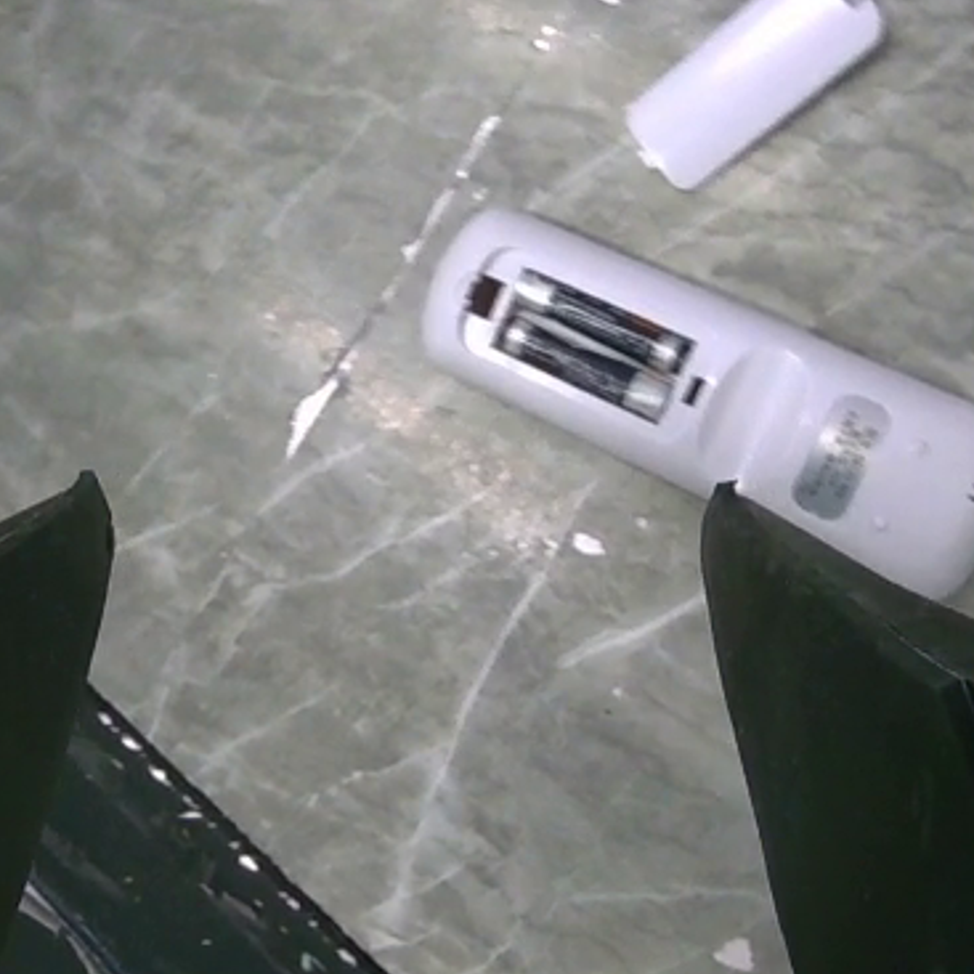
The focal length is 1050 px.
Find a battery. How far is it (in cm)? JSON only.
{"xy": [635, 338], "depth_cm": 24.7}
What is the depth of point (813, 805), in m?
0.107
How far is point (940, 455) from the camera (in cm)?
22.2
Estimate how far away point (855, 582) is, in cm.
10.9
